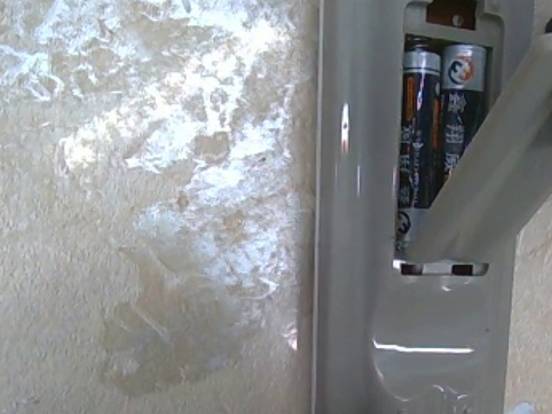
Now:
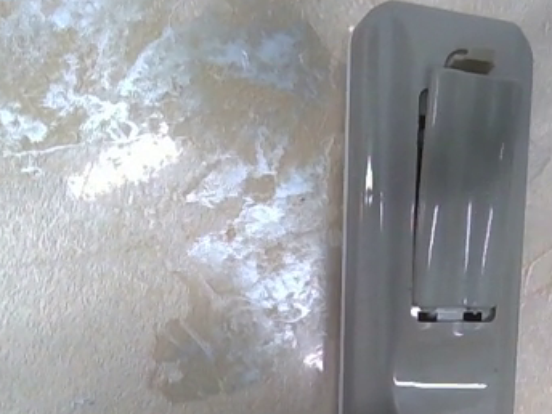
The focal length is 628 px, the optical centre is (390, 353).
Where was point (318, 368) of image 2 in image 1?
[291, 348]
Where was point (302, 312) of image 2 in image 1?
[270, 287]
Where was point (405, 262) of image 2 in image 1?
[381, 226]
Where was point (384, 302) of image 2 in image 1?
[359, 273]
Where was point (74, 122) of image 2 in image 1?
out of view
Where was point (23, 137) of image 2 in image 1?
out of view
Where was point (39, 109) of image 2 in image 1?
out of view
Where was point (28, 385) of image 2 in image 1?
out of view
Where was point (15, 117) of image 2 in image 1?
out of view
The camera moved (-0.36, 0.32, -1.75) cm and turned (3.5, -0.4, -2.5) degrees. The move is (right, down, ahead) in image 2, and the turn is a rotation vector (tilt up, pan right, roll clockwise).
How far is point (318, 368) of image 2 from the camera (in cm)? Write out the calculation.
In image 1: (291, 348)
Lens distortion: small
With the camera's turn undone = (291, 348) rotated by (-3.5, 0.4, 2.5) degrees = (295, 382)
Parallax in x = 295 - 318 = -23 px
Pixels from centre = 295 - 390 = -95 px
Depth = (focal length · move right - pixels from centre · move ahead) / parallax = (628 · (-0.36) - (-95) · (-1.75)) / (-23) = (-226.08 - 166.25) / (-23) = -392.33 / (-23) = 17.1 cm
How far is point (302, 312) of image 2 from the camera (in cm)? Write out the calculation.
In image 1: (270, 287)
Lens distortion: small
With the camera's turn undone = (270, 287) rotated by (-3.5, 0.4, 2.5) degrees = (277, 321)
Parallax in x = 277 - 302 = -25 px
Pixels from centre = 277 - 390 = -113 px
Depth = (focal length · move right - pixels from centre · move ahead) / parallax = (628 · (-0.36) - (-113) · (-1.75)) / (-25) = (-226.08 - 197.75) / (-25) = -423.83 / (-25) = 17.0 cm
